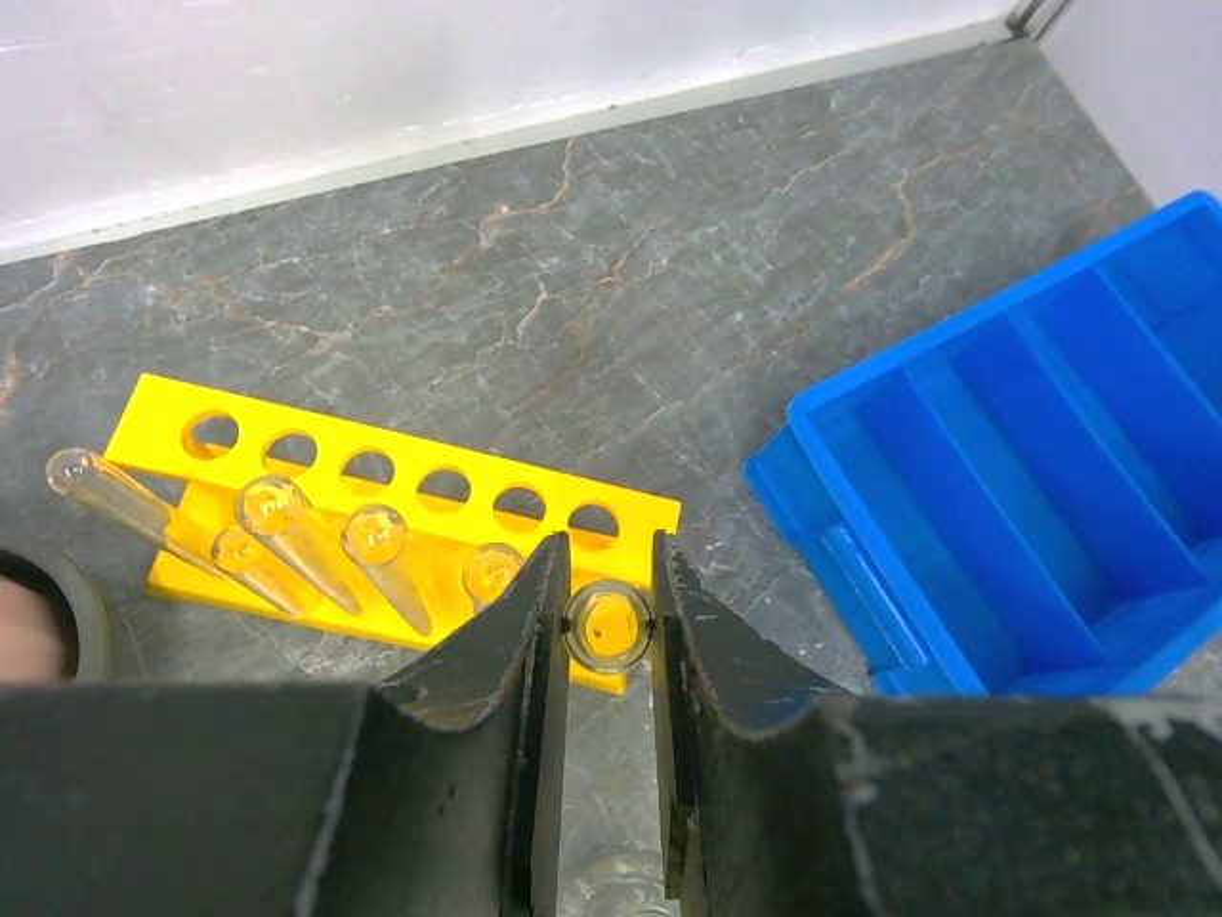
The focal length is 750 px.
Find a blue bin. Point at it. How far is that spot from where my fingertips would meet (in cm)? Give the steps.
Where the fingertips would meet: pixel (613, 555), depth ~ 14.9 cm
Blue bin: pixel (1012, 478), depth ~ 45.9 cm
Ahead = object depth - fingertip depth = 45.9 - 14.9 = 31.0 cm
Right of the fingertips ~ 24.3 cm
Down from the fingertips ~ -0.8 cm
Total distance = sqrt(ahead**2 + right**2 + down**2) = sqrt(31.0**2 + 24.3**2 + (-0.8)**2) = 39.4 cm
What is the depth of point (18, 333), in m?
0.388
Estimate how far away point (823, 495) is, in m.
0.368
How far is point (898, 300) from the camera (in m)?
0.498
